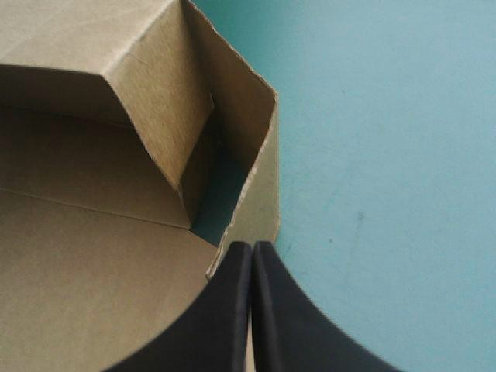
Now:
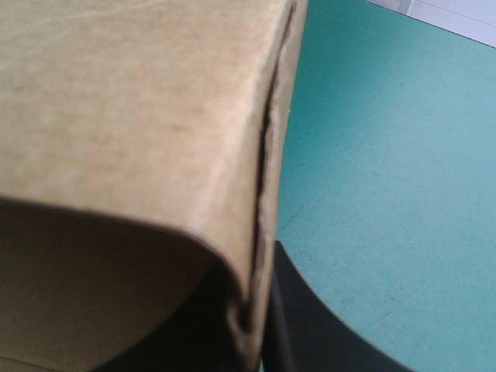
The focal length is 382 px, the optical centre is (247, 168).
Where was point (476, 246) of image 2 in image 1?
[307, 104]
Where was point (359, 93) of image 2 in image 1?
[221, 28]
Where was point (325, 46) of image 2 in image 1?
out of view
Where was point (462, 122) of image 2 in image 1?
[292, 27]
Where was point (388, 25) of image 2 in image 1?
out of view
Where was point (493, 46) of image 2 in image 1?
out of view
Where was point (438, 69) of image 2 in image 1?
out of view
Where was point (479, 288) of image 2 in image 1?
[310, 127]
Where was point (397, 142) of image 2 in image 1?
[252, 54]
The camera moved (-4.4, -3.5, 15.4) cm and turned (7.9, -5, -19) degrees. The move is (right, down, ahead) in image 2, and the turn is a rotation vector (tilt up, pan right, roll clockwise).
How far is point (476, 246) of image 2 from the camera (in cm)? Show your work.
In image 1: (307, 104)
Lens distortion: small
With the camera's turn undone = (307, 104) rotated by (-7.9, 5, 19) degrees = (350, 184)
Shift in x = 350 − 476 = -126 px
Pixels from centre = 350 − 247 = 103 px
Depth = (focal length × move right − pixels from centre × move ahead) ÷ shift = (382 × (-4.4) − 103 × 15.4) ÷ (-126) = (-1680.8 − 1586.2) ÷ (-126) = -3267 ÷ (-126) = 25.9 cm
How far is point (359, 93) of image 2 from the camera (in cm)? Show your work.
In image 1: (221, 28)
Lens distortion: small
With the camera's turn undone = (221, 28) rotated by (-7.9, 5, 19) degrees = (291, 89)
Shift in x = 291 − 359 = -68 px
Pixels from centre = 291 − 247 = 44 px
Depth = (focal length × move right − pixels from centre × move ahead) ÷ shift = (382 × (-4.4) − 44 × 15.4) ÷ (-68) = (-1680.8 − 677.6) ÷ (-68) = -2358.4 ÷ (-68) = 34.7 cm
